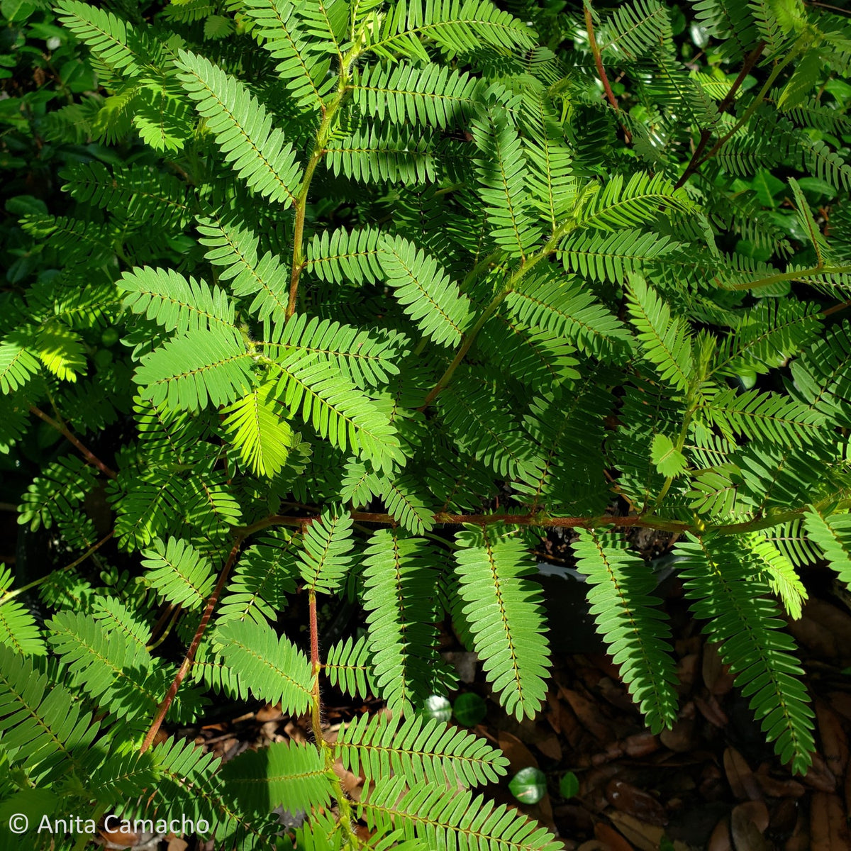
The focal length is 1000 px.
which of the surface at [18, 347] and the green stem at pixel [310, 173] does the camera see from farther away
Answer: surface at [18, 347]
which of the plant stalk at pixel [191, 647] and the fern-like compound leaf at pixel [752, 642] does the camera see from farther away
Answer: plant stalk
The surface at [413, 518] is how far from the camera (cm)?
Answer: 32.5
